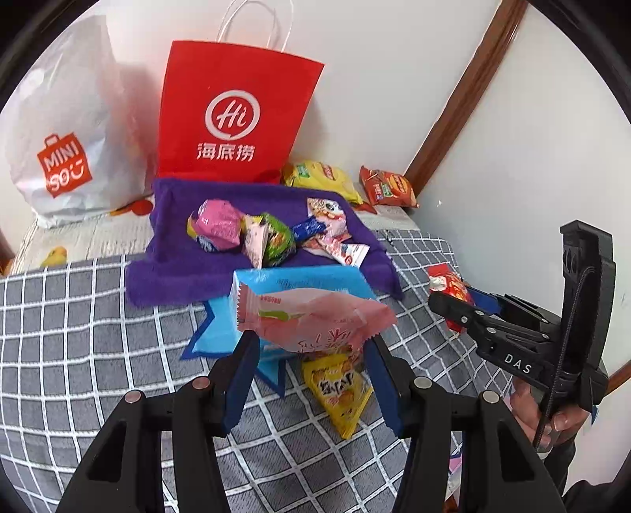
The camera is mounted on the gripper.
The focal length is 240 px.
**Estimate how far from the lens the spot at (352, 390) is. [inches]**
Approximately 7.9 inches.

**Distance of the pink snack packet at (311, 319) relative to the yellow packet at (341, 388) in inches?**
Approximately 4.9 inches.

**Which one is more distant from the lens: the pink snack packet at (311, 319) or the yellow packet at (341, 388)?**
The yellow packet.

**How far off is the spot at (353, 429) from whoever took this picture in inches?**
Approximately 7.9 inches.

